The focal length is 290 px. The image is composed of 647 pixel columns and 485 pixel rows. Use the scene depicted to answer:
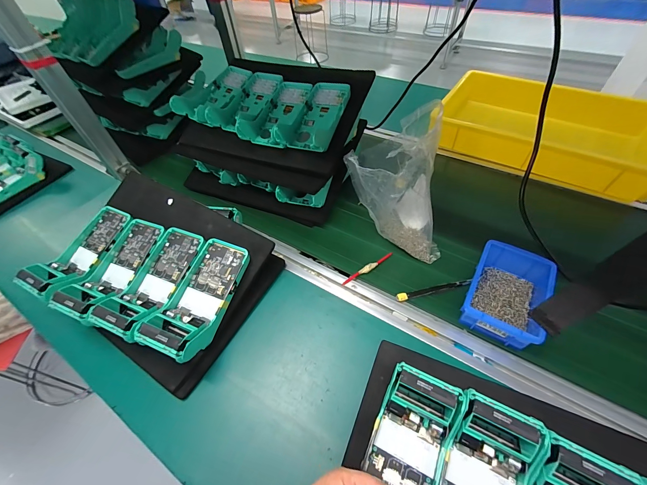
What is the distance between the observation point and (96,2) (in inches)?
26.05

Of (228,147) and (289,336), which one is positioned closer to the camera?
(289,336)

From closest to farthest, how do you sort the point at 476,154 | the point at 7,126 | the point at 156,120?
the point at 476,154 → the point at 156,120 → the point at 7,126

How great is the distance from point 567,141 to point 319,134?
2.283ft

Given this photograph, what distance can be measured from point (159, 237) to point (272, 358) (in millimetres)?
273

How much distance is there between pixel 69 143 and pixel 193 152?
2.166 ft

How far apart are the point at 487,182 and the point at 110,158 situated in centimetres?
86.5

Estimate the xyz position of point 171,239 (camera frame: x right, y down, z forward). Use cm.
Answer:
(-25.2, -0.6, 47.2)

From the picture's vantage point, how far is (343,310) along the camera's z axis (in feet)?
1.50

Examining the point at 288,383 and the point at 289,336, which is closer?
the point at 288,383

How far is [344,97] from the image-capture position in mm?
525

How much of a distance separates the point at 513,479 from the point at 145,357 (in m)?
0.47

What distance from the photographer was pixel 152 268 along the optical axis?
455 millimetres

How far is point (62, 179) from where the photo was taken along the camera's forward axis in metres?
0.72

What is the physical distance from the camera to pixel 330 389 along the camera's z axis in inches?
15.04

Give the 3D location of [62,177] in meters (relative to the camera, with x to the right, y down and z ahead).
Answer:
(-0.668, -0.167, 0.730)

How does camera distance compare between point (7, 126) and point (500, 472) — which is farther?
point (7, 126)

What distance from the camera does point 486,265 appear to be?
0.48 m

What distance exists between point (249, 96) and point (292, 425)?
1.973ft

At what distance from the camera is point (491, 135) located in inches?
24.51

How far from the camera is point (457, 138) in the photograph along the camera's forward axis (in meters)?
0.65

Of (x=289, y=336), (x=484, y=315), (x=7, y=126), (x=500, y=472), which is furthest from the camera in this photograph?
(x=7, y=126)

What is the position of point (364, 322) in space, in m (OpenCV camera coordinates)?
(0.063, 0.122, 0.437)
